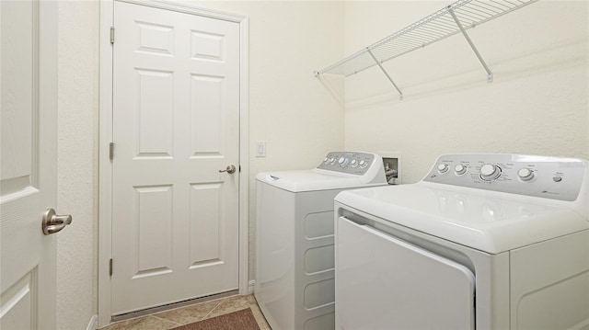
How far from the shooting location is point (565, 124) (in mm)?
1053

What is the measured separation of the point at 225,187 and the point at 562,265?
1.74 metres

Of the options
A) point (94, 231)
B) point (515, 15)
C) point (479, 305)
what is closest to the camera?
point (479, 305)

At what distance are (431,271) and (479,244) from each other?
0.51 feet

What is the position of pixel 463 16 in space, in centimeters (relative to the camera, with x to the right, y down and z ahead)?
(82, -72, 132)

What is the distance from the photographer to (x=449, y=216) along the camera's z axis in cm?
71

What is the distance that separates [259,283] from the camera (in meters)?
1.87

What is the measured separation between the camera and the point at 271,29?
208 cm

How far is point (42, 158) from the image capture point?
27.2 inches

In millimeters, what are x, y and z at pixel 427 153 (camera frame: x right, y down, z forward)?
(788, -71, 1609)

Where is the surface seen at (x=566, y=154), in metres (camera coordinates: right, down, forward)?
(1.05, -0.04, 1.05)

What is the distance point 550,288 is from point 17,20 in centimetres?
137

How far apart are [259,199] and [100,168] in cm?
98

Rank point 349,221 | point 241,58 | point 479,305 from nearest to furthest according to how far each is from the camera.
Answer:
1. point 479,305
2. point 349,221
3. point 241,58

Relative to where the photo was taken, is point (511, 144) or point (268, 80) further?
point (268, 80)

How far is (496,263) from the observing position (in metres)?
0.57

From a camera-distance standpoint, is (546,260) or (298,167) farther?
(298,167)

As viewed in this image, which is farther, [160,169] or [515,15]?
[160,169]

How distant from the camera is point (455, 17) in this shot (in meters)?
1.12

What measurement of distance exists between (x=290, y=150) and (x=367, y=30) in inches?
42.5

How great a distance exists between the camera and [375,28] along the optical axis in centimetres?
196

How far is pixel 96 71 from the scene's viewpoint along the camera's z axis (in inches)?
63.8

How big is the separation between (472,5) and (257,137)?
4.76 ft
